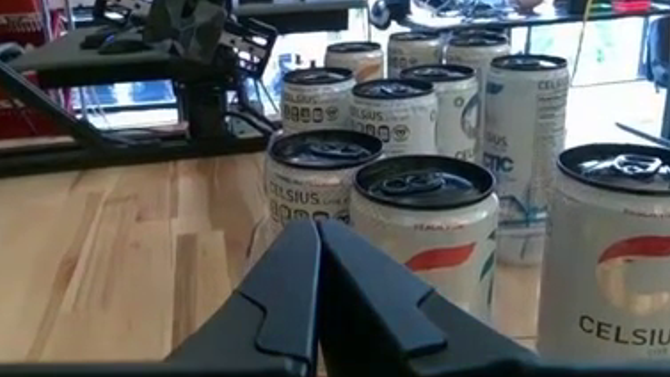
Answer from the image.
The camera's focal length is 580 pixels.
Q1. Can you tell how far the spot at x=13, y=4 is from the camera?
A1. 206.2 cm

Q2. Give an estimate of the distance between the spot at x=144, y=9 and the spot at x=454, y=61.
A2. 30.2 cm

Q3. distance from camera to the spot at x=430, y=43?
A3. 55.2 cm

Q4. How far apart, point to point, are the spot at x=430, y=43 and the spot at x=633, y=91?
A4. 393.5 cm

